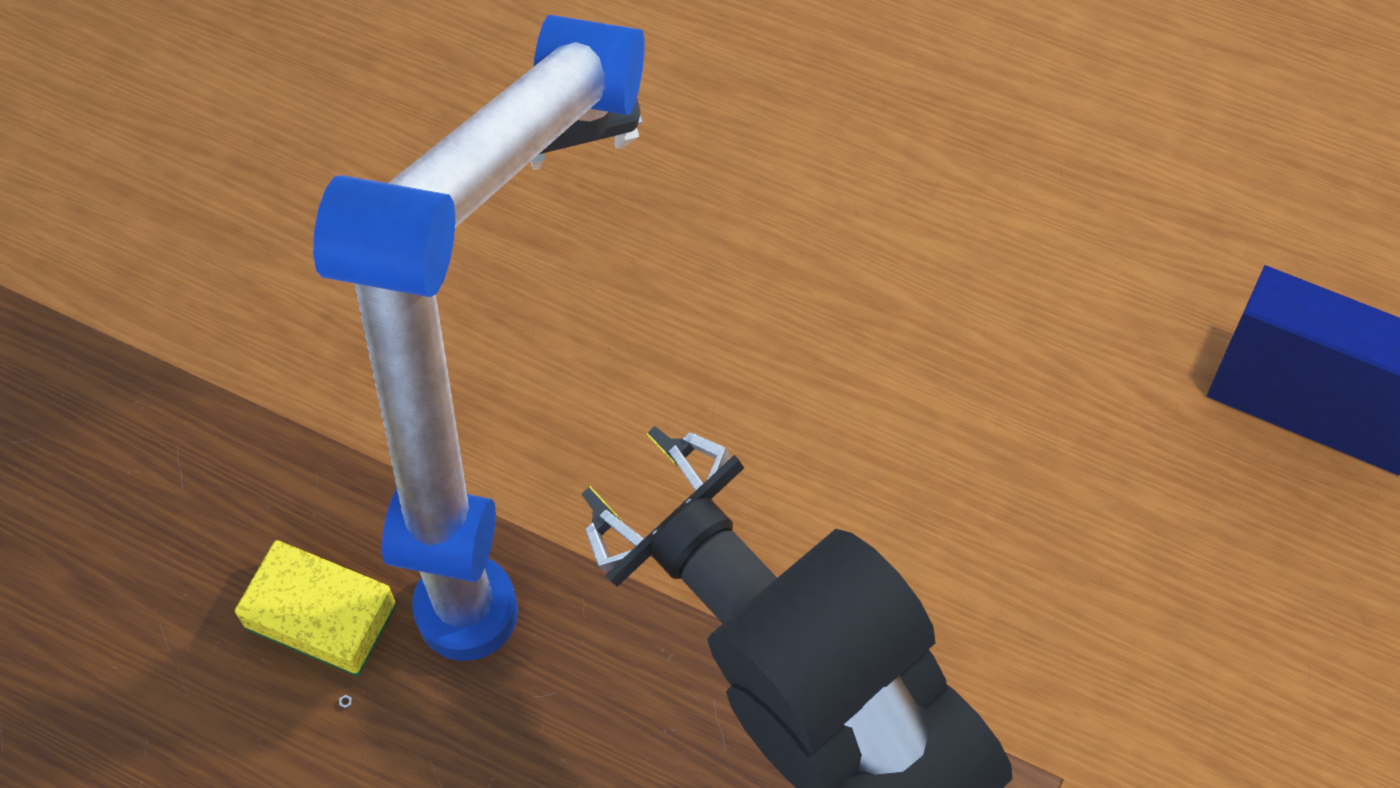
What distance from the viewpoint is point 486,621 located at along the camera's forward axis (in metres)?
1.620

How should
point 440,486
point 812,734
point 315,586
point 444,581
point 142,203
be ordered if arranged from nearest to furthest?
1. point 812,734
2. point 440,486
3. point 444,581
4. point 315,586
5. point 142,203

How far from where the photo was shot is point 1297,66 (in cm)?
281.7

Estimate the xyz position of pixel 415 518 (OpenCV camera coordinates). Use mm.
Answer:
(-210, 92, 1449)

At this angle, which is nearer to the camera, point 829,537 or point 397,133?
point 829,537

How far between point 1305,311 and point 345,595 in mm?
1295

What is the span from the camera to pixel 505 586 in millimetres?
1634

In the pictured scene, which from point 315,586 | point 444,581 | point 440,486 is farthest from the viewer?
point 315,586

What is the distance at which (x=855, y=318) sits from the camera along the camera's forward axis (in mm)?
2640

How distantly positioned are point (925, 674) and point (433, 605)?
1.441 ft

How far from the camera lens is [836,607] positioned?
1.330m

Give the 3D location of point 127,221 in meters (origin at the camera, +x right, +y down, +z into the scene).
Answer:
(-0.799, -0.241, 2.737)

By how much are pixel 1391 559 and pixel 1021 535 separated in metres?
0.462

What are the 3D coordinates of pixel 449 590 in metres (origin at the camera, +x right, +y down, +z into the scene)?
(-0.198, 0.155, 1.547)

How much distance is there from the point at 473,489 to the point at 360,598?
2.984 feet

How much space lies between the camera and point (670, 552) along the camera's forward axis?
56.94 inches

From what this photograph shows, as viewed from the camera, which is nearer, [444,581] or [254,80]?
[444,581]

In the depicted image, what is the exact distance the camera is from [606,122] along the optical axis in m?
1.598

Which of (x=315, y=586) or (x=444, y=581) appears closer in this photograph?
(x=444, y=581)

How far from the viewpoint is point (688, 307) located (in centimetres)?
265.3

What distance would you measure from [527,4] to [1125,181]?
0.908m

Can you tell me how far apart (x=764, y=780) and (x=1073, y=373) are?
1149 mm

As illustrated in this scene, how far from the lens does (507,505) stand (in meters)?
2.523
